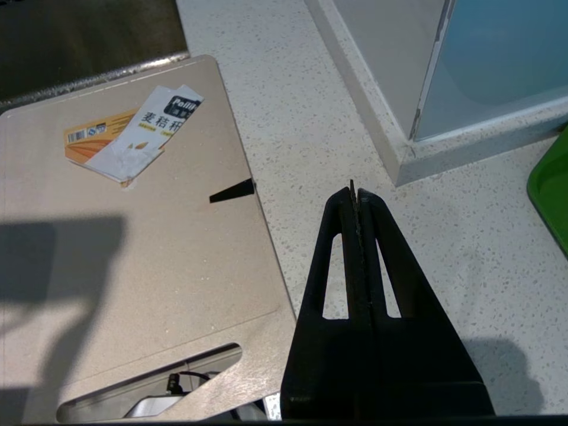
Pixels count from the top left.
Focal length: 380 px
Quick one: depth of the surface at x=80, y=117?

approximately 46 centimetres

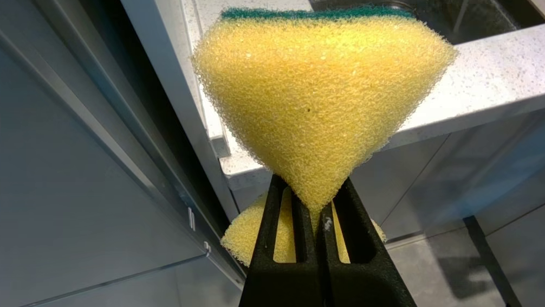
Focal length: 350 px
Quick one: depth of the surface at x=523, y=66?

approximately 43 centimetres

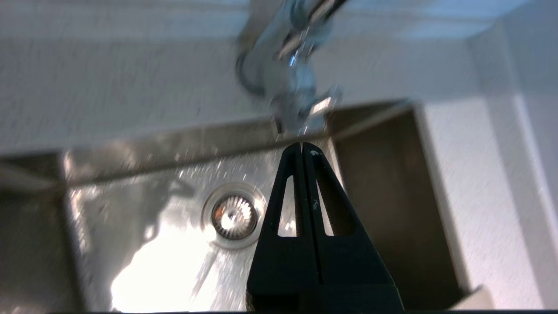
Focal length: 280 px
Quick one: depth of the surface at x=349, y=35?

approximately 42 centimetres

